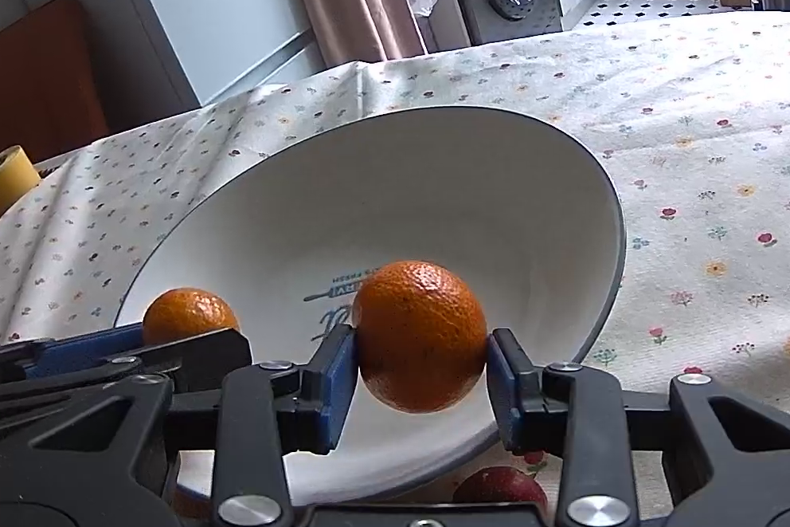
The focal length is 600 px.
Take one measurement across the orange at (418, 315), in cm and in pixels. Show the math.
Real size ≈ 3.7 cm
Endpoints: (411, 261), (433, 412)
Size in pixels = √((433 - 411)² + (412 - 261)²) = 153 px
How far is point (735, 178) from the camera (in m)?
0.239
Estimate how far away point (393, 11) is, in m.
1.291
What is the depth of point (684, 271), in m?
0.211
